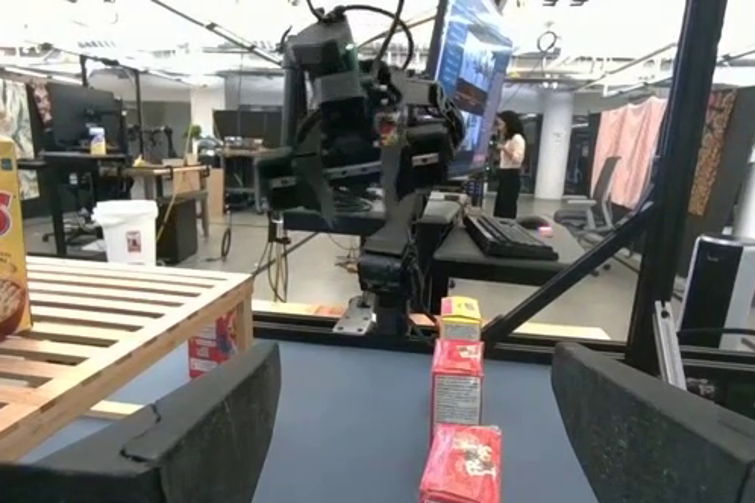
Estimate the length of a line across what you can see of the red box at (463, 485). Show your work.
True size ≈ 4.1 cm
Endpoints: (422, 484), (499, 487)
Size in the image = √((499 − 422)² + (487 − 484)²) = 77 px
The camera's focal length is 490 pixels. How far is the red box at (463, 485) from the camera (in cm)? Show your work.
Distance from the camera = focal length × true size ÷ size in the image = 490 × 4.1 ÷ 77 = 26.1 cm
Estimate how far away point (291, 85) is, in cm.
121.4
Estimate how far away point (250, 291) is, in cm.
48.1
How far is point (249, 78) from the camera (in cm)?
514.7
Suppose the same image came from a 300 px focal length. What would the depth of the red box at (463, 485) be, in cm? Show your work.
Distance from the camera = focal length × true size ÷ size in the image = 300 × 4.1 ÷ 77 = 16.0 cm
